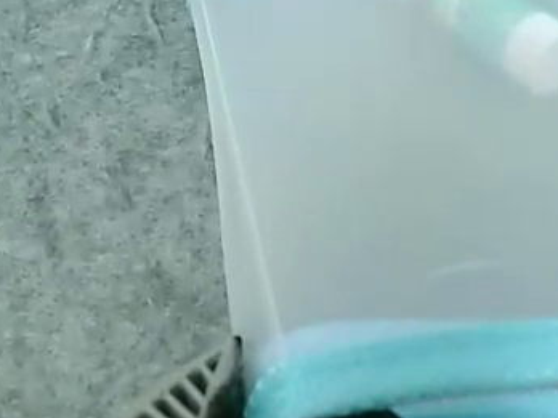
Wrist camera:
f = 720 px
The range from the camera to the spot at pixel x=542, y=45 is 22.6 centimeters.
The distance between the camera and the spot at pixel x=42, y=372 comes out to 21.1 centimeters.
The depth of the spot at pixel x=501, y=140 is 20.8 centimeters.
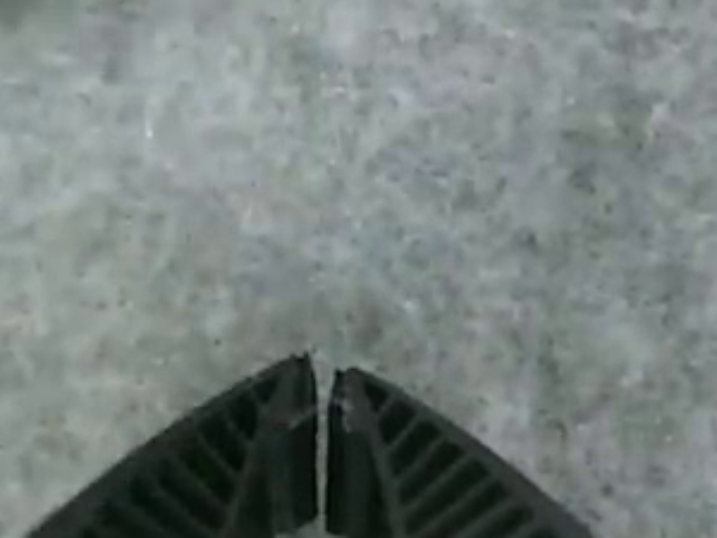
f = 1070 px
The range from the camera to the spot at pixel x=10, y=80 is 12.8 centimeters.
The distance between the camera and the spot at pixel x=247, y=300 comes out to 13.3 centimeters.
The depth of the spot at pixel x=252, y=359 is 13.3 centimeters.
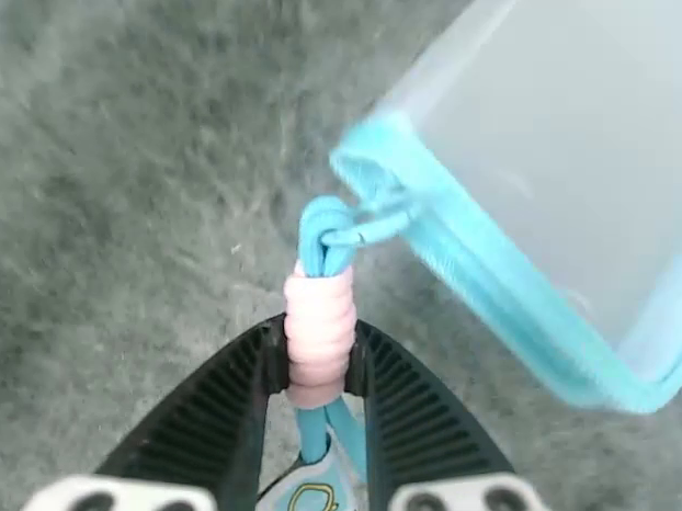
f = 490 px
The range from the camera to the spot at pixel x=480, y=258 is 12.8 centimeters.
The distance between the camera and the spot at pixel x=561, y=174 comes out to 20.2 centimeters.
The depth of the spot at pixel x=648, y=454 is 21.6 centimeters.
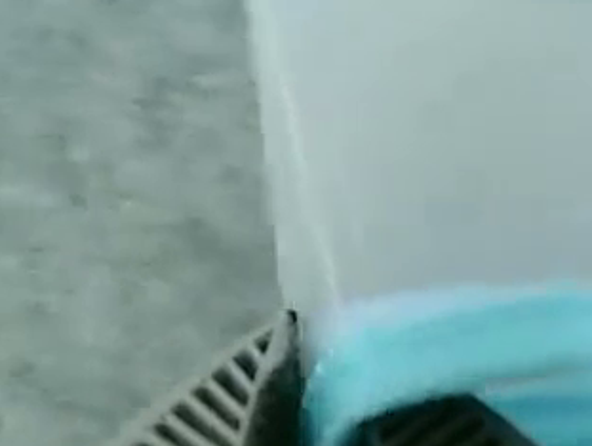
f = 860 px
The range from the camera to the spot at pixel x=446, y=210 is 18.8 centimeters.
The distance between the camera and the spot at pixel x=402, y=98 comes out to 20.8 centimeters.
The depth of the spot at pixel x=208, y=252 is 22.6 centimeters.
